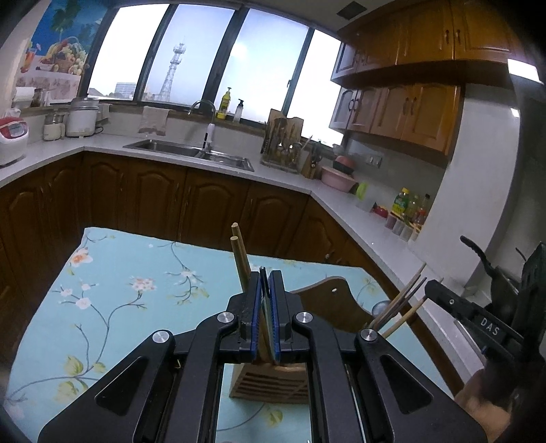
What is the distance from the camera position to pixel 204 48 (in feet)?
4.245

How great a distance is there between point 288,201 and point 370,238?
0.587 metres

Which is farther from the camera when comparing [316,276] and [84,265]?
[316,276]

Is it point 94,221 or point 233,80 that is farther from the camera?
point 233,80

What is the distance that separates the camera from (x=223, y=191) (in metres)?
1.144

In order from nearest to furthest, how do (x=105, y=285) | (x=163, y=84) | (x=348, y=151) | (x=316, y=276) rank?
(x=105, y=285) < (x=316, y=276) < (x=163, y=84) < (x=348, y=151)

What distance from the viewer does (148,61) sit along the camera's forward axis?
1.225 meters

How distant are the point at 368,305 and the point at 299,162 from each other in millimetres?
1351

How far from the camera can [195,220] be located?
46.99 inches

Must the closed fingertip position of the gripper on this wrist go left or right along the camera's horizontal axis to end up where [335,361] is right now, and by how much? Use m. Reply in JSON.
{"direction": "right", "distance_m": 0.022}

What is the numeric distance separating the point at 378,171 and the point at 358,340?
162.6 centimetres

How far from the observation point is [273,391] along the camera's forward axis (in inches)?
7.38

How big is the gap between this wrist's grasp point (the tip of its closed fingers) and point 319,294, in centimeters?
9.9

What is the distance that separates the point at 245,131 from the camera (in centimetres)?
152.3

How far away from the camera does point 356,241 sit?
0.752 m

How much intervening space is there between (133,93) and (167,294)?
1.883 meters

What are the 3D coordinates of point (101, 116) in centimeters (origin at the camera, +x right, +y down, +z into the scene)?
(-130.6, -87.7, 116.5)

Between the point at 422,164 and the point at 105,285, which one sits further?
the point at 422,164

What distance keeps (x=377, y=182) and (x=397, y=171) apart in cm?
21.0

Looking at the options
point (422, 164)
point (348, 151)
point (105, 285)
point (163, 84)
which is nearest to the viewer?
point (105, 285)

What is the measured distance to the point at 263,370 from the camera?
16.0cm

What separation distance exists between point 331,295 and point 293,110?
5.976 ft

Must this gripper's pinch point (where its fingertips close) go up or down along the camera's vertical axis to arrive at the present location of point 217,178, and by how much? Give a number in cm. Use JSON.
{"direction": "up", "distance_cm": 28.1}

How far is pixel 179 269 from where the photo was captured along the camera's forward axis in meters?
0.397

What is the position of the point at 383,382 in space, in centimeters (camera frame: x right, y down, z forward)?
(3.5, 4.6, 4.0)

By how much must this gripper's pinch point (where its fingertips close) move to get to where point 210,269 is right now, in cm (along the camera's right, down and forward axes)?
(-11.1, 6.1, 29.9)

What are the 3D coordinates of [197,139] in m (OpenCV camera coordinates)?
(-0.506, -0.652, 1.490)
